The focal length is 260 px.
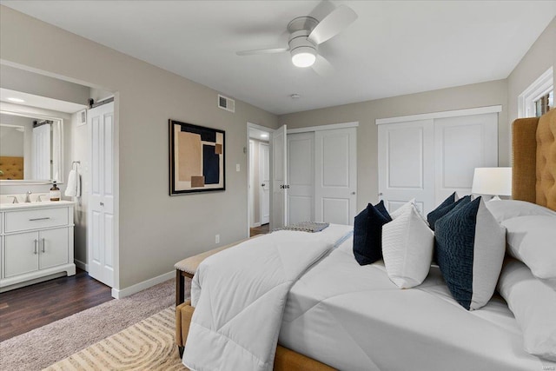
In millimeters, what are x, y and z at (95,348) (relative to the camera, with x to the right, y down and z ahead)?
(-1255, 1126, 1780)

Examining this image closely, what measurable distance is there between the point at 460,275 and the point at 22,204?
4.04m

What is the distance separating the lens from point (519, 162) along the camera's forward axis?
72.1 inches

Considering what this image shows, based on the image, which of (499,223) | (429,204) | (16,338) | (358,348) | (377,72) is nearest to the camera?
(358,348)

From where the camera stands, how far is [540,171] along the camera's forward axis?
1.67m

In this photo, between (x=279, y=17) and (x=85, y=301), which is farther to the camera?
(x=85, y=301)

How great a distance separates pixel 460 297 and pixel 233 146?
3370 mm

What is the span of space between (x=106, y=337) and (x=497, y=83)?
490 cm

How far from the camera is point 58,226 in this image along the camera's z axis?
306 cm

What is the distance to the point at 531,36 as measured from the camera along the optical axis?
7.28ft

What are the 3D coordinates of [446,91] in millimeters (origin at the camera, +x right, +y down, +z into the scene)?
(2313, -1291, 3553)

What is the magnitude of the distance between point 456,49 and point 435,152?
1549 mm

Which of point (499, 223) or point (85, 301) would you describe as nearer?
point (499, 223)

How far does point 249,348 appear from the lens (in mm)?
1185

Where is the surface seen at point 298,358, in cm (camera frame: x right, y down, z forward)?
(9, 77, 115)

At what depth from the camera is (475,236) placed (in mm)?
1057

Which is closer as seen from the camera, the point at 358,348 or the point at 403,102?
the point at 358,348

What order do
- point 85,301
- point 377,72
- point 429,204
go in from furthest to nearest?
point 429,204 → point 377,72 → point 85,301

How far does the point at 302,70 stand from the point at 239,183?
1930 millimetres

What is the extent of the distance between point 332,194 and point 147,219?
9.38ft

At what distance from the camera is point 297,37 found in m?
2.07

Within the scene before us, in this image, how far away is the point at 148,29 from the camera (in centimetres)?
214

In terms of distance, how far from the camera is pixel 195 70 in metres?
2.96
